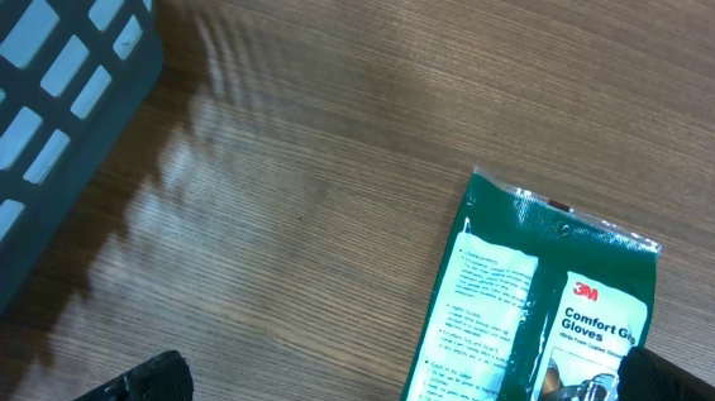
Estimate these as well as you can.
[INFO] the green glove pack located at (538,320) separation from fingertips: 164 mm
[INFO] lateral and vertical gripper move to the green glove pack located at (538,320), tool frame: right: 77 mm, down: 81 mm
